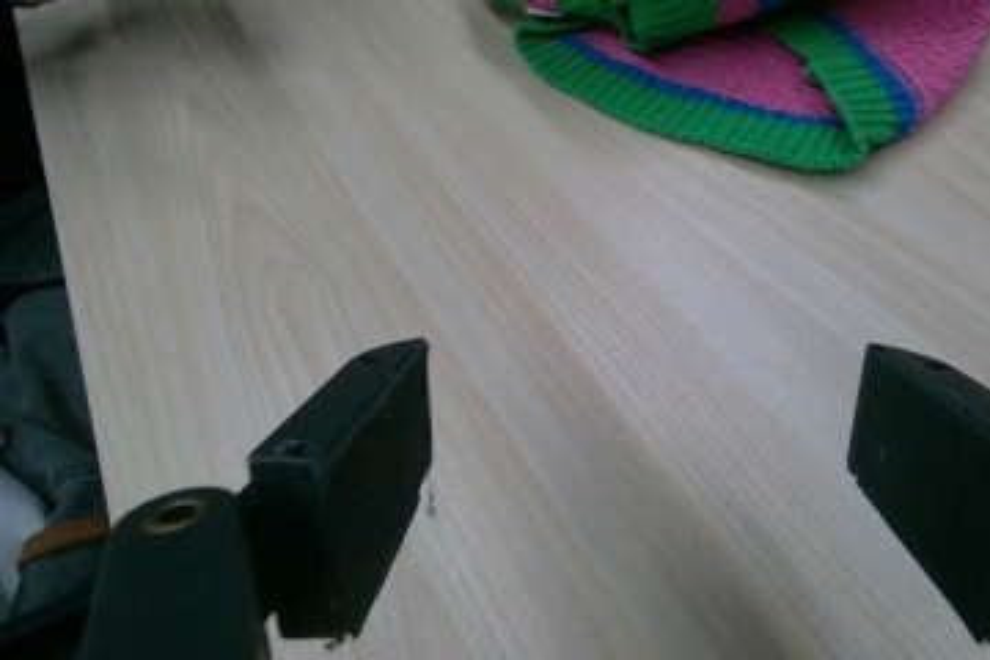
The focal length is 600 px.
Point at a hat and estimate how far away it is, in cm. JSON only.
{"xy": [774, 81], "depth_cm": 19.9}
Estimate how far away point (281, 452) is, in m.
0.06
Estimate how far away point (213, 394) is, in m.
0.18
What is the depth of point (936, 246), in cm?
15.9
